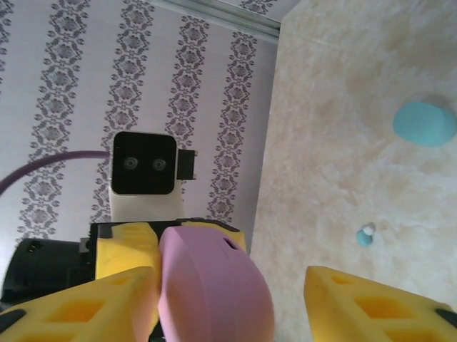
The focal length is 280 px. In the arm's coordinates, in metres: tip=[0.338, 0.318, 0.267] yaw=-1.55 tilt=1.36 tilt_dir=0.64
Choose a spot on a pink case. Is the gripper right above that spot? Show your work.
Pink case: pixel (215, 299)
Going straight down, the gripper lands at: (230, 279)
Gap right in the picture ≈ 0.012 m (measured in the arm's xy plane; from this camera angle, the point appears left of the landing spot)
Gap up in the picture ≈ -0.006 m
Picture right, in the arm's axes = (cos(yaw), sin(yaw)) = (cos(-1.55), sin(-1.55)) = (0.021, -1.000)
Picture up, in the arm's axes = (-sin(yaw), cos(yaw)) = (1.000, 0.021)
Move = gap right × picture right + gap up × picture up = 0.012 × (0.021, -1.000) + (-0.006) × (1.000, 0.021) = (-0.006, -0.012) m
Target = tip + move = (0.338, 0.318) + (-0.006, -0.012) = (0.332, 0.306) m
Distance to move = √((-0.006)² + (-0.012)²) = 0.013 m
Lined up (within 0.02 m)? 0.013 < 0.02, so yes
